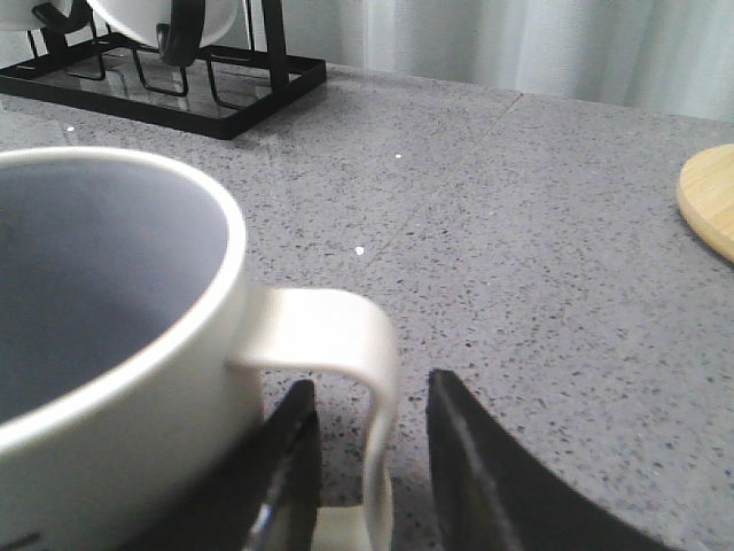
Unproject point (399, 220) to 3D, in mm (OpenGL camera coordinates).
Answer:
(18, 20, -276)

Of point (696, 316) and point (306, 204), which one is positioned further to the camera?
point (306, 204)

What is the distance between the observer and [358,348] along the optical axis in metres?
0.085

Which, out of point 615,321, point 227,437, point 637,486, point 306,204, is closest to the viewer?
point 227,437

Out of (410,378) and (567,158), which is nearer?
(410,378)

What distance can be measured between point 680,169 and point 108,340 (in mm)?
308

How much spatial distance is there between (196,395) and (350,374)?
2.1cm

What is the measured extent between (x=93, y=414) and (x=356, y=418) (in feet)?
0.404

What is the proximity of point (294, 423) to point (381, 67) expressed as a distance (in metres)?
0.450

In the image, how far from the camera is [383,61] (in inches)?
19.37

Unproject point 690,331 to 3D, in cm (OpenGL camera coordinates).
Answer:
(12.1, -2.5, -21.1)

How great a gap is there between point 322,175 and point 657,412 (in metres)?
0.202

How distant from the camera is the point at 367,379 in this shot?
0.082 m

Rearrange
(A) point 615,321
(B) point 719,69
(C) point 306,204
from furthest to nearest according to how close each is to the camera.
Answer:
(B) point 719,69 > (C) point 306,204 > (A) point 615,321

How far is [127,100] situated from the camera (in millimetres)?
376

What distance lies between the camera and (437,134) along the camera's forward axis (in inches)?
14.19

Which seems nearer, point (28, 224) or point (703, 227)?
point (28, 224)

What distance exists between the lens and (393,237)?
265 millimetres

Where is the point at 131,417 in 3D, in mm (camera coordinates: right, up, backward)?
(-28, -18, -68)

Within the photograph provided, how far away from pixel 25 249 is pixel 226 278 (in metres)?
0.061

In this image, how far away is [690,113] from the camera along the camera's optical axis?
1.360ft

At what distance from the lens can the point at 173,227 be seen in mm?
110

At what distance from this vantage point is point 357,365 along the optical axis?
0.270ft
